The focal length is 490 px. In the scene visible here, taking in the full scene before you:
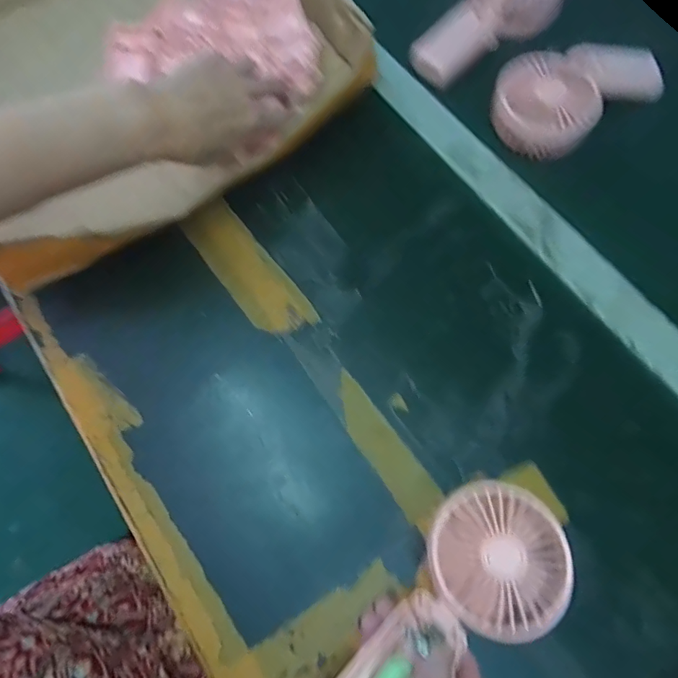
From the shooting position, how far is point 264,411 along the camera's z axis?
390 mm

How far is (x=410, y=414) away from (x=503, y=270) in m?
0.155

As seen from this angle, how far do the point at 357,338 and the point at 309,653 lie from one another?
23.0cm

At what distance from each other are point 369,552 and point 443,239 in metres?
0.268

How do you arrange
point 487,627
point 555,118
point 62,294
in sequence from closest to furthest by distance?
point 487,627
point 62,294
point 555,118

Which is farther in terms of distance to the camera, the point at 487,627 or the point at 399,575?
the point at 399,575

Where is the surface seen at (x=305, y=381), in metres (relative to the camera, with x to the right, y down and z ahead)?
(-0.028, 0.035, 0.395)

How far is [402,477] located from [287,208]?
0.256 meters

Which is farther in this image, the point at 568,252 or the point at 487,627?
the point at 568,252

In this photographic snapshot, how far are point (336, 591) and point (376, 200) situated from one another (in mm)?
326

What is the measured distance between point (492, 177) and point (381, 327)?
18.5cm

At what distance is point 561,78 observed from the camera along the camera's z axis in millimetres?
461

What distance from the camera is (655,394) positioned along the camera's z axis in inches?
15.27

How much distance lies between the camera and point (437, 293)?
1.387 feet

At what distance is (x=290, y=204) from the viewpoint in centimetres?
44.6

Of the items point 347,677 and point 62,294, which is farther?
point 62,294

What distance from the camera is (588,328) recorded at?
413mm

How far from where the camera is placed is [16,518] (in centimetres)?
106.3

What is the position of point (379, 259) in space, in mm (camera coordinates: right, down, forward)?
(36, -70, 434)

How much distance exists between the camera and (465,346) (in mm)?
405

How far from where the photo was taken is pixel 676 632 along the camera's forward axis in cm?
33.0

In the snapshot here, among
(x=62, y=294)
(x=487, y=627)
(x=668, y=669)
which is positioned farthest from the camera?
(x=62, y=294)

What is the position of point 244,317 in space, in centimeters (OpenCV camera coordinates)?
(-8.0, -1.8, 41.0)
